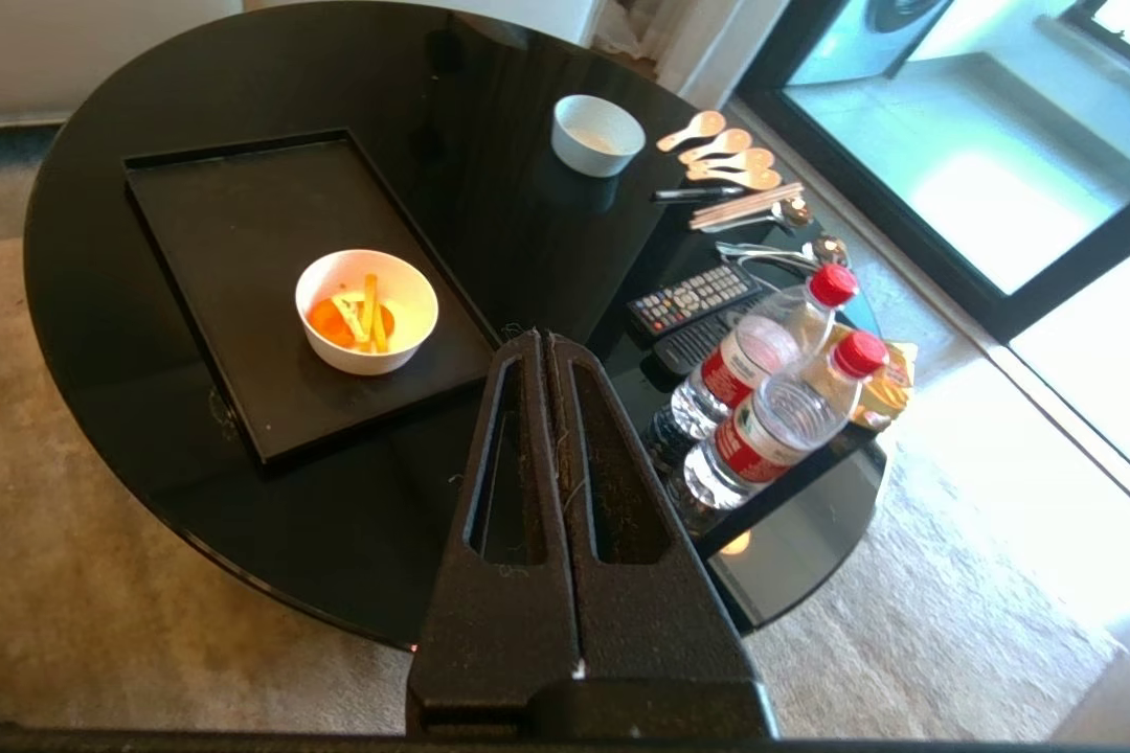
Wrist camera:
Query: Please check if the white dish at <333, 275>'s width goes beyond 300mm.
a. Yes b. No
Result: b
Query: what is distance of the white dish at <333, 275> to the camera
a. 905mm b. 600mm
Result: b
